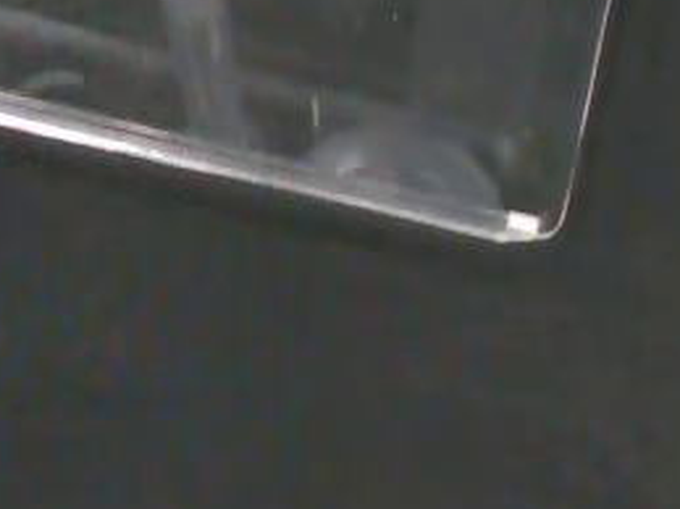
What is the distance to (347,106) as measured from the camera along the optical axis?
0.372 metres

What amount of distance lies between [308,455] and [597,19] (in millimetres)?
124

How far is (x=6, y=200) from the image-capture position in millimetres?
367

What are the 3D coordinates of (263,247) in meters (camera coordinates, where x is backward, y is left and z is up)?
(-0.365, 0.017, 0.002)

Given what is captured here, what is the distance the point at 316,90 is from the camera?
373 millimetres

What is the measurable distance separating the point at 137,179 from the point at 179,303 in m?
0.030

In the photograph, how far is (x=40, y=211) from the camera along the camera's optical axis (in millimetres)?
367

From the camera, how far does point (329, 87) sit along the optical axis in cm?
37.3

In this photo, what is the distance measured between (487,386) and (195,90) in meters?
0.095

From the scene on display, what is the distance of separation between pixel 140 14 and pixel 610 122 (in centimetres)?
11.2

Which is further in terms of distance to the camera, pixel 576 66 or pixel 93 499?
pixel 576 66

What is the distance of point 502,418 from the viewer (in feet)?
1.166

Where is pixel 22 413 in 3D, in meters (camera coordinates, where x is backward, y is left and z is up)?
(-0.356, 0.067, -0.034)

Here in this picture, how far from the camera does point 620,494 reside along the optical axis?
0.351 meters

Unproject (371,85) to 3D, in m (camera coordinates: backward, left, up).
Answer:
(-0.373, -0.007, 0.040)

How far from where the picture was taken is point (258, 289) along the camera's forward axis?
363mm

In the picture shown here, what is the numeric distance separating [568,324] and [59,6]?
13.8 cm

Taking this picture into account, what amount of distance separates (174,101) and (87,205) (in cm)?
3.1

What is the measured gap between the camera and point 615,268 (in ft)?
1.195
